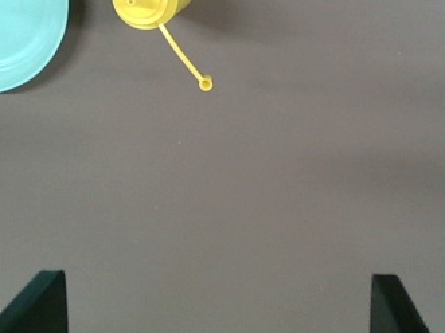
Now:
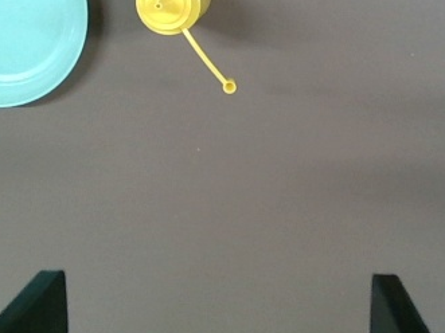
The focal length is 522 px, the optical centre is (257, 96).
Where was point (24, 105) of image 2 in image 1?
[5, 92]
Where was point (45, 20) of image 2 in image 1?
[25, 7]
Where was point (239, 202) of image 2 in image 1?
[220, 195]
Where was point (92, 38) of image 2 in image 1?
[73, 26]
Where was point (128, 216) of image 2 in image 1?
[108, 206]
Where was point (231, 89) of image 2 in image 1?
[208, 86]
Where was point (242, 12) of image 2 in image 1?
[226, 5]
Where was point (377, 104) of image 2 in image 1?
[361, 101]
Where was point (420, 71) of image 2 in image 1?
[405, 70]
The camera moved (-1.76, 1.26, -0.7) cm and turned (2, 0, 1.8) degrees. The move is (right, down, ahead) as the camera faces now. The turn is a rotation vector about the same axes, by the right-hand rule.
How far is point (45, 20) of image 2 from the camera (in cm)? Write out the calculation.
In image 1: (25, 7)
Lens distortion: small
Corrected for the turn = (25, 7) rotated by (-2, 0, -1.8) degrees = (24, 33)
Parallax in x = 24 − 45 = -21 px
Pixels from centre = 24 − 257 = -233 px
Depth = (focal length × move right − pixels from centre × move ahead) / parallax = (522 × (-1.76) − (-233) × (-0.7)) / (-21) = (-918.72 − 163.1) / (-21) = -1081.82 / (-21) = 51.5 cm
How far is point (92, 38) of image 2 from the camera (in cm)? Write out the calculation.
In image 1: (73, 26)
Lens distortion: small
Corrected for the turn = (73, 26) rotated by (-2, 0, -1.8) degrees = (72, 50)
Parallax in x = 72 − 92 = -20 px
Pixels from centre = 72 − 257 = -185 px
Depth = (focal length × move right − pixels from centre × move ahead) / parallax = (522 × (-1.76) − (-185) × (-0.7)) / (-20) = (-918.72 − 129.5) / (-20) = -1048.22 / (-20) = 52.4 cm
